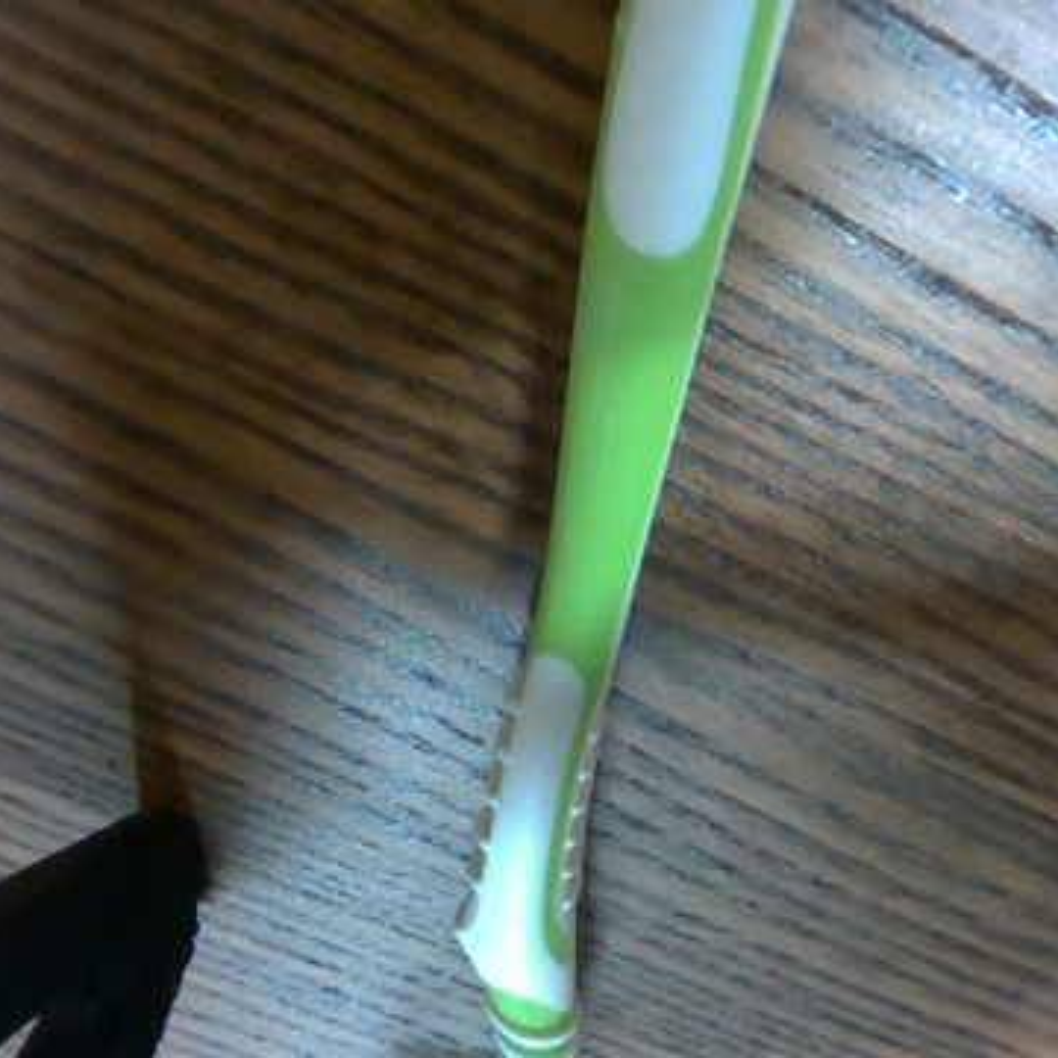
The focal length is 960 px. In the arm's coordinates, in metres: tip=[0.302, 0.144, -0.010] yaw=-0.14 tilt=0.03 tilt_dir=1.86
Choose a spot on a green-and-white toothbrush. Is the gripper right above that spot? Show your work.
Green-and-white toothbrush: at (697, 45)
Spot straight below the gripper: (637, 869)
Offset right in the picture ≈ 0.004 m
Offset up in the picture ≈ 0.073 m
Picture right, in the arm's axes = (cos(yaw), sin(yaw)) = (cos(-0.14), sin(-0.14)) = (0.990, -0.140)
Picture up, in the arm's axes = (-sin(yaw), cos(yaw)) = (0.140, 0.990)
Move = offset right * picture right + offset up * picture up = 0.004 * (0.990, -0.140) + 0.073 * (0.140, 0.990) = (0.014, 0.072) m
New position = tip + move = (0.302, 0.144) + (0.014, 0.072) = (0.316, 0.216) m
Distance to move = sqrt(0.014^2 + 0.072^2) = 0.073 m
Lined up (within 0.02 m)? 0.073 >= 0.02, so no
